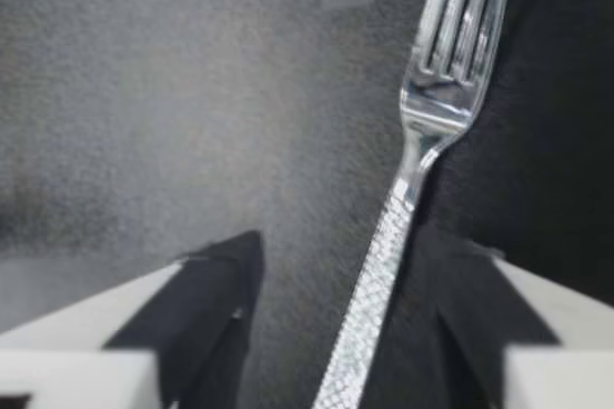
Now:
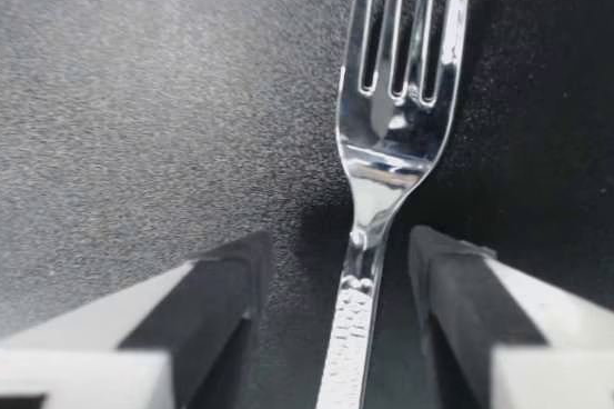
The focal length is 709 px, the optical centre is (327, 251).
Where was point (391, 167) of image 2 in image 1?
[437, 122]
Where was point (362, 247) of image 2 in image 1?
[405, 177]
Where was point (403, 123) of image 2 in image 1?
[447, 91]
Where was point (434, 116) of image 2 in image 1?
[469, 89]
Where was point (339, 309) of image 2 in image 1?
[381, 222]
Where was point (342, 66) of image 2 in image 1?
[413, 50]
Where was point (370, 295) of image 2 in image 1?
[405, 213]
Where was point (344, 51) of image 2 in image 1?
[416, 41]
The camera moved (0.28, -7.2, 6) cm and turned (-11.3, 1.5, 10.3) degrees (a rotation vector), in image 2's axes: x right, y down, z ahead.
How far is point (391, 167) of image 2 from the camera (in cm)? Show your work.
Match in image 1: (437, 122)
Lens distortion: small
Without the rotation = (437, 122) rotated by (11.3, -1.5, -10.3) degrees = (385, -46)
Shift in y = -46 - 167 = -213 px
Pixels from centre = -46 - 251 = -297 px
Depth = (focal length * move down - pixels from centre * move ahead) / shift = (709 * (-7.2) - (-297) * 6) / (-213) = (-5104.8 - (-1782)) / (-213) = -3322.8 / (-213) = 15.6 cm
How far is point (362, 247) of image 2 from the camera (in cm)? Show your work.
Match in image 1: (405, 177)
Lens distortion: small
Without the rotation = (405, 177) rotated by (11.3, -1.5, -10.3) degrees = (361, 20)
Shift in y = 20 - 247 = -227 px
Pixels from centre = 20 - 251 = -231 px
Depth = (focal length * move down - pixels from centre * move ahead) / shift = (709 * (-7.2) - (-231) * 6) / (-227) = (-5104.8 - (-1386)) / (-227) = -3718.8 / (-227) = 16.4 cm
